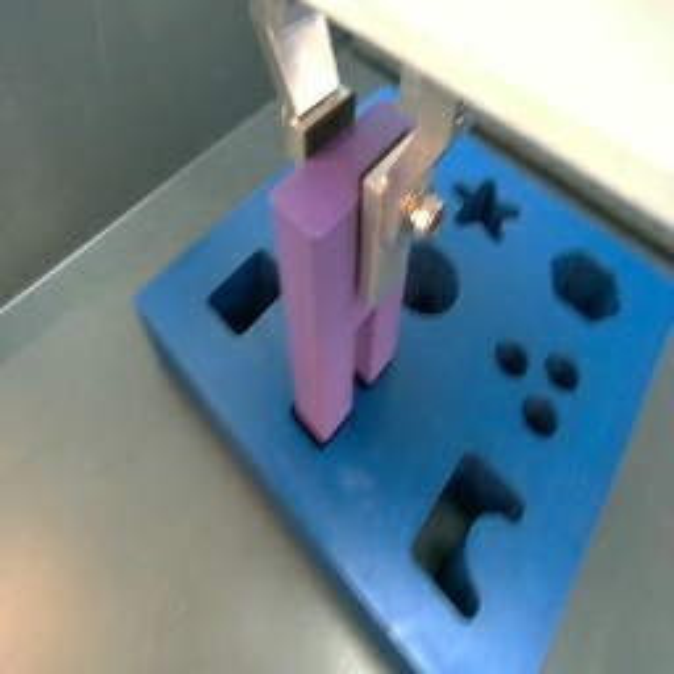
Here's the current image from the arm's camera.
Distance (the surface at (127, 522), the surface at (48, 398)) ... 0.08 m.
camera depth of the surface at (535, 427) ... 0.22 m.
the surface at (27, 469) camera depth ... 0.23 m.
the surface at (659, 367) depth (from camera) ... 0.28 m.
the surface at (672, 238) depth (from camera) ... 0.31 m.
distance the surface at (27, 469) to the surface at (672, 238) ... 0.46 m.
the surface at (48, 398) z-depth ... 0.25 m.
